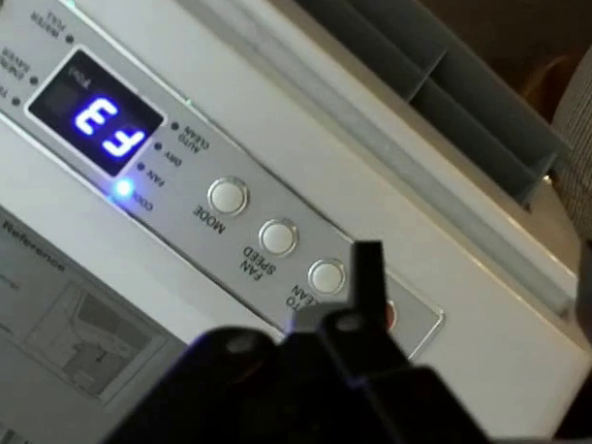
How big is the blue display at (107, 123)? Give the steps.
Actual size ≈ 4.0 cm
Opposite edges: (52, 78), (138, 149)
Size in the image = √((138 - 52)² + (149 - 78)²) = 112 px
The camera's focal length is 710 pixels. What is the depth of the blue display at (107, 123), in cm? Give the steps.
Distance = focal length · actual size / size in the image = 710 · 4.0 / 112 = 25.4 cm
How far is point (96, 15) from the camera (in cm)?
26.2
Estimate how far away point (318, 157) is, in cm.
28.2
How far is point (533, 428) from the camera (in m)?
0.31
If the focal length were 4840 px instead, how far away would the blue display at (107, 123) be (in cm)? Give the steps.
Distance = focal length · actual size / size in the image = 4840 · 4.0 / 112 = 172.9 cm
